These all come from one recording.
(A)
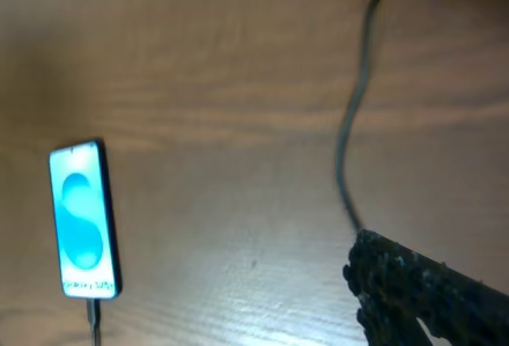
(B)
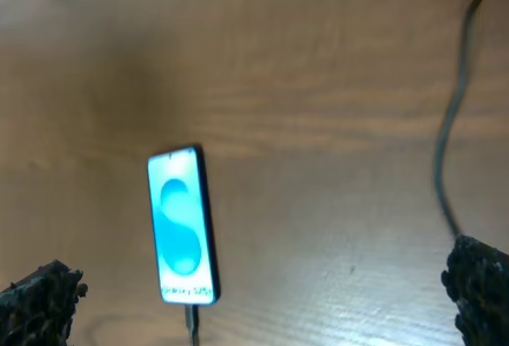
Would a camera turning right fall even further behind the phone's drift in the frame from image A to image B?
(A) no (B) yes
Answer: A
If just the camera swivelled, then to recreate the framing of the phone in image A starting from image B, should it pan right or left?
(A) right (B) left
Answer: A
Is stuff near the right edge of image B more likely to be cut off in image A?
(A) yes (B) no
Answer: B
